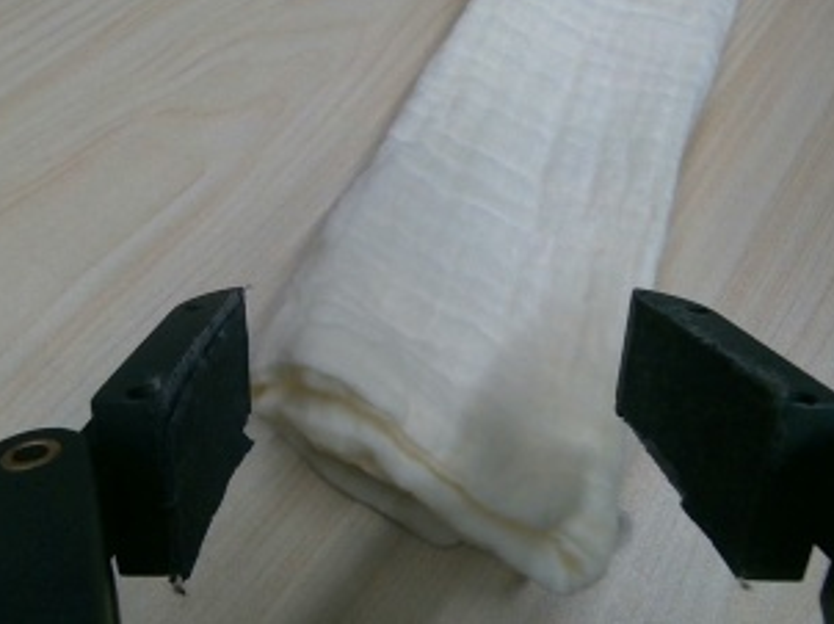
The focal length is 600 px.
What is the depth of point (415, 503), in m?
0.13
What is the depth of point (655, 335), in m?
0.09
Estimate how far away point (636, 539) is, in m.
0.13
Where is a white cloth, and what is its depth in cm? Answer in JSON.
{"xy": [437, 354], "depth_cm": 14.1}
